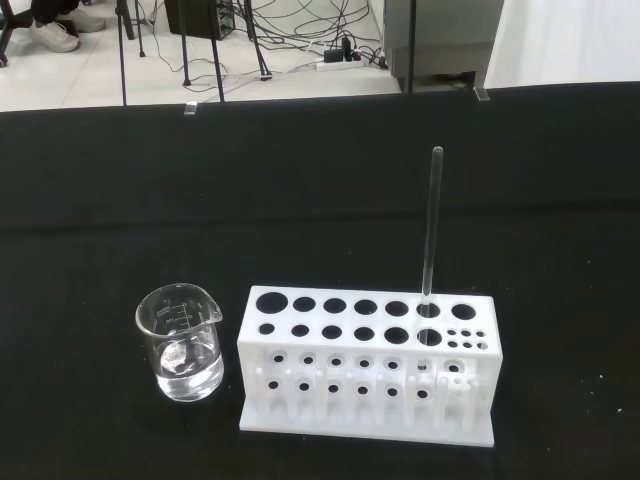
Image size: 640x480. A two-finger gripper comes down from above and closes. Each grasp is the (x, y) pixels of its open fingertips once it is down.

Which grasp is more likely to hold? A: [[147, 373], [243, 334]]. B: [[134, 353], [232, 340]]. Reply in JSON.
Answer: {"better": "B", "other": "blocked"}

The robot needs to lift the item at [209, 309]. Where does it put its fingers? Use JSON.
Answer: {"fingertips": [[131, 344], [228, 316]]}

